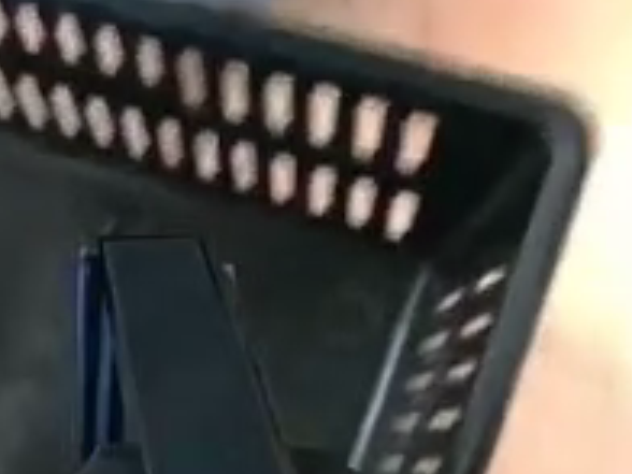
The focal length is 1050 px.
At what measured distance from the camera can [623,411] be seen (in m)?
0.180

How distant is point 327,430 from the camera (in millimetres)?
184

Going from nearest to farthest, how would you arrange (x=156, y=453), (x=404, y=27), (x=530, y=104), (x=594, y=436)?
(x=156, y=453)
(x=530, y=104)
(x=594, y=436)
(x=404, y=27)

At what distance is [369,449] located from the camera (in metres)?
0.181

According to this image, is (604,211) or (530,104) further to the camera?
(604,211)

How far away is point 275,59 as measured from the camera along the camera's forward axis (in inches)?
5.80

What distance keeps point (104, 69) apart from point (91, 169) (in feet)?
0.117

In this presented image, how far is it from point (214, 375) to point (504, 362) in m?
0.048

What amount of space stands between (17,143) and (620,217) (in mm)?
109

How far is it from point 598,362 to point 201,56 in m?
0.084

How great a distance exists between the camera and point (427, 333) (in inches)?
7.12

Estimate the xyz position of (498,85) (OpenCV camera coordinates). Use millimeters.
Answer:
(22, -19, 141)

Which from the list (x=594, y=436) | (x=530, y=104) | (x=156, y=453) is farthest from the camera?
(x=594, y=436)

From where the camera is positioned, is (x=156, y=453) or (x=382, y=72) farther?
(x=382, y=72)

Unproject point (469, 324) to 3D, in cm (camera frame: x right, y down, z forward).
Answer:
(2.1, 1.2, 15.1)

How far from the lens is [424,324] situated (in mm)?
184

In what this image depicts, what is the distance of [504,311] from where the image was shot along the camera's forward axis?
0.440 ft

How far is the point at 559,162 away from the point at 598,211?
55mm

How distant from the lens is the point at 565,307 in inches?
7.27

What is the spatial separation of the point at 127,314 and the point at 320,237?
88 millimetres

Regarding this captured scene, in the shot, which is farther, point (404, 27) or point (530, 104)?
point (404, 27)

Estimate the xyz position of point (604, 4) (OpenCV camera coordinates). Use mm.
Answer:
(49, -40, 198)

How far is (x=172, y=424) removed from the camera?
0.300ft
